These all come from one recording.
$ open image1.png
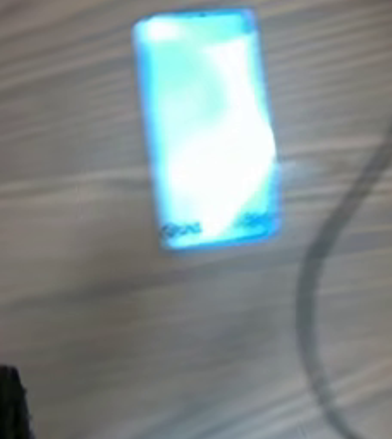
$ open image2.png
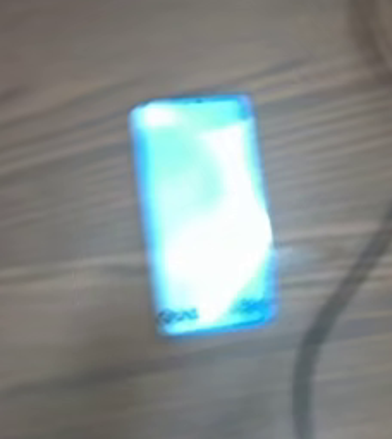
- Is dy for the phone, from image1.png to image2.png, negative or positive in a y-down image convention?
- positive
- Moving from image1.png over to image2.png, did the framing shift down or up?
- up
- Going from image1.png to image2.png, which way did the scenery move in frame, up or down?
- down
